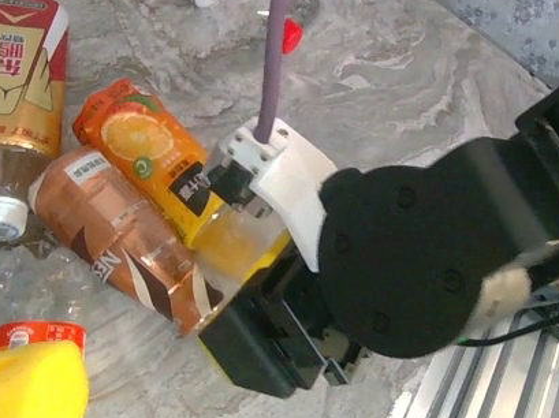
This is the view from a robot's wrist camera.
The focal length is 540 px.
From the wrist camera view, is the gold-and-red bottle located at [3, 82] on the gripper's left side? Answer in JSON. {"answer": true}
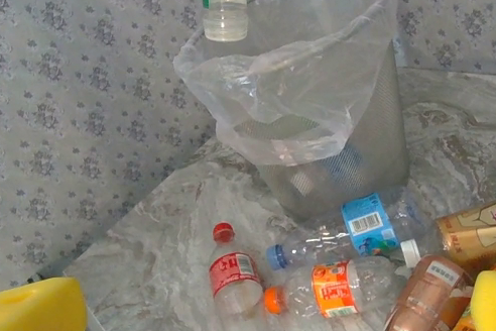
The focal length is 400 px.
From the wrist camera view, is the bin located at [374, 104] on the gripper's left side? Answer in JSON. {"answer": false}
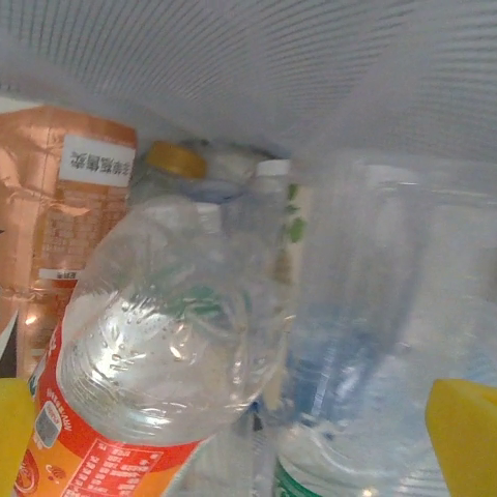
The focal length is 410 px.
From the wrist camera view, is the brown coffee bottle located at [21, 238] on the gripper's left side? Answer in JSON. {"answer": true}
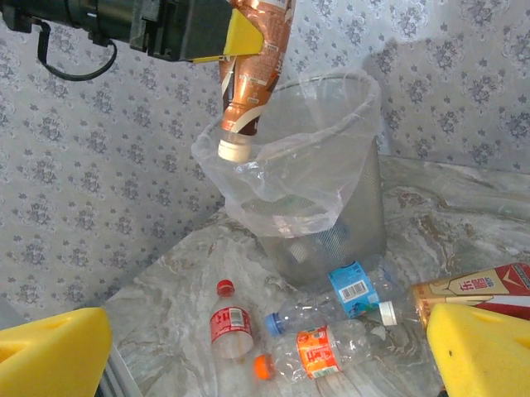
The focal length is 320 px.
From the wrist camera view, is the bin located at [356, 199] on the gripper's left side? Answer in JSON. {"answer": false}
